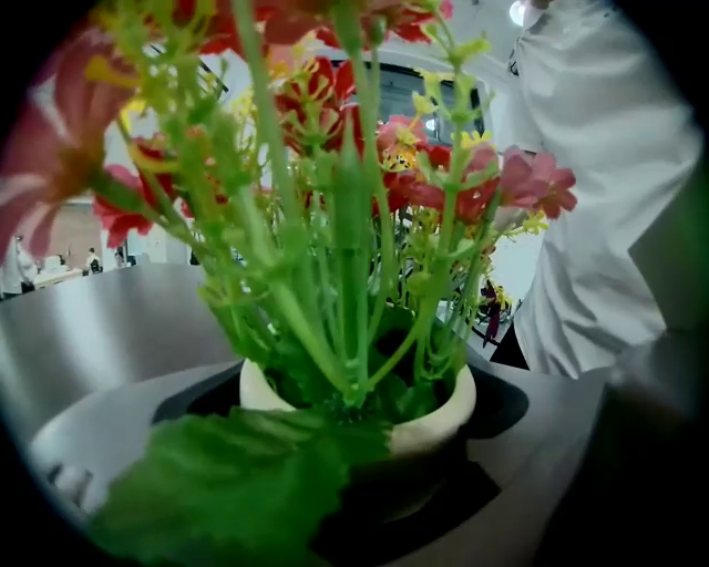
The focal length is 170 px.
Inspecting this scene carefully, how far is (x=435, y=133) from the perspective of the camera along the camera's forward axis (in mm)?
2235

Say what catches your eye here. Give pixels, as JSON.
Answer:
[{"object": "flower pot", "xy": [438, 416]}]
